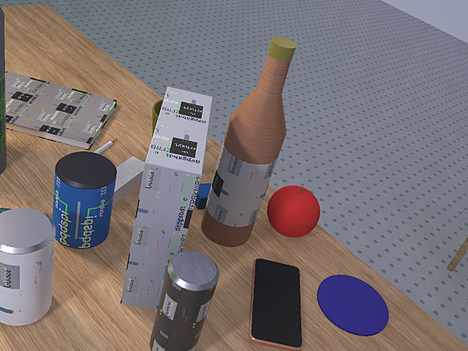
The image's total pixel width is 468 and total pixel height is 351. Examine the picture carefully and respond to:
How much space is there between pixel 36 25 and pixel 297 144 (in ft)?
5.483

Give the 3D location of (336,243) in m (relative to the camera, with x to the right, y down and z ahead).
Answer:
(0.159, 0.106, 0.827)

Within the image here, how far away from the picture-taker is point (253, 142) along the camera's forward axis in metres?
0.657

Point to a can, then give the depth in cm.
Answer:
(83, 199), 63.8 cm

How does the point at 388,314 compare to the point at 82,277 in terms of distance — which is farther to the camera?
the point at 388,314

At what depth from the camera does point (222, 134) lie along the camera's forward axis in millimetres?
2559

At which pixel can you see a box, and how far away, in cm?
(167, 194), 53.8 cm

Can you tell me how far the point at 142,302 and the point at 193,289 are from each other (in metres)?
0.148

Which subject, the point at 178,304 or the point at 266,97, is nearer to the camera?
the point at 178,304

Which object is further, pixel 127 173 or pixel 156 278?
pixel 127 173

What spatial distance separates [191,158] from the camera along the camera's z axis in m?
0.540

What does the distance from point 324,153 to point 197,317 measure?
2.167 metres

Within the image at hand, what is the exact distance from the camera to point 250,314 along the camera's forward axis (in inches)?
26.26

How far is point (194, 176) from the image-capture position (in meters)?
0.524

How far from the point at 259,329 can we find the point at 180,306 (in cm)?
15.9

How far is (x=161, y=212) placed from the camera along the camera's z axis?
1.812 feet

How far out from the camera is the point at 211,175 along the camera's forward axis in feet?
2.917

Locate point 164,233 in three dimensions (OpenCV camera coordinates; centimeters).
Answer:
(-7.4, 6.3, 57.0)

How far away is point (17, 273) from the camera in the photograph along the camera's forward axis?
0.529m
